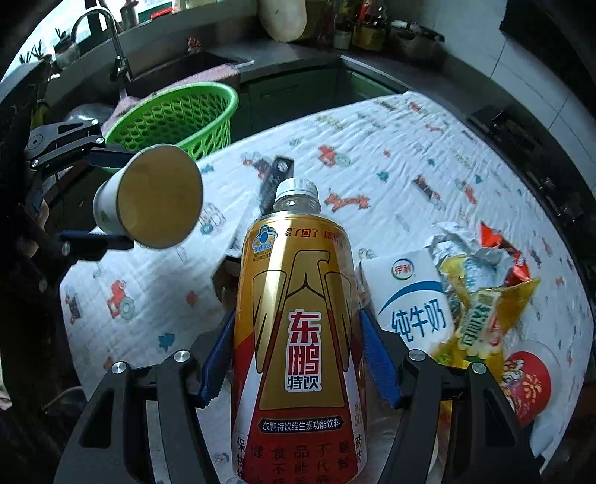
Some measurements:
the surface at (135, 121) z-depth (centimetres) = 33
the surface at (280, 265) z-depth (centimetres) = 10
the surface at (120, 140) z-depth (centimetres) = 31
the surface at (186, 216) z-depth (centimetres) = 13
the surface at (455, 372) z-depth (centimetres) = 7
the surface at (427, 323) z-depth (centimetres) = 14
